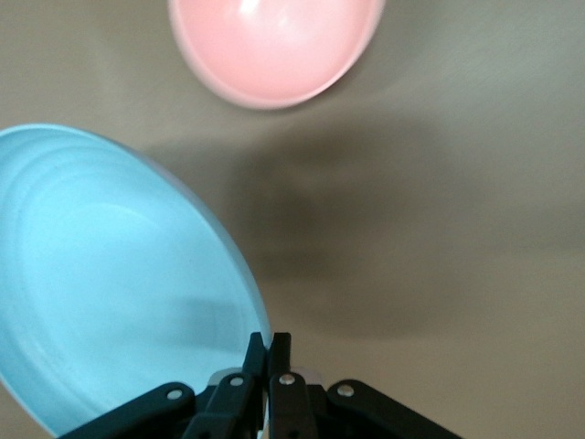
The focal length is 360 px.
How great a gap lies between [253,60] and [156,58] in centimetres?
9.8

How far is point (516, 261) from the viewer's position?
0.892 feet

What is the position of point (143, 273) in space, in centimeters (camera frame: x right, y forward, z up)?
(-7.6, 17.6, -2.6)

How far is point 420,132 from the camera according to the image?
26.5 centimetres

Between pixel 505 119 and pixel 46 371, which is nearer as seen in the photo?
pixel 46 371

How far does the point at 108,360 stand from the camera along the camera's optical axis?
0.664ft

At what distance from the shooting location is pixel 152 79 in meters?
0.309

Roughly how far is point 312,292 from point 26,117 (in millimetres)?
338

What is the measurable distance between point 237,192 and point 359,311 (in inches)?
6.10

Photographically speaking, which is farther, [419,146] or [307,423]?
[419,146]

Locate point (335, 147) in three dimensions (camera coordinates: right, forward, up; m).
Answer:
(0.032, 0.285, 0.059)

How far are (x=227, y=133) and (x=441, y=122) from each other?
17.2cm

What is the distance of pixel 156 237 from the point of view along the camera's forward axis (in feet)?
0.541

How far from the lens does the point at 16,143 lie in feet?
0.501

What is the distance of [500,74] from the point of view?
0.240m

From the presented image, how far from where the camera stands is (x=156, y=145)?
0.327 m

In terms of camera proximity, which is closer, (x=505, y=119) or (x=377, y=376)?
(x=505, y=119)

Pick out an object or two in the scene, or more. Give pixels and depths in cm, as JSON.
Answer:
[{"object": "plate", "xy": [111, 275], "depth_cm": 18.2}, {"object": "small deep pink bowl", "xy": [275, 47], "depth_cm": 26.4}]
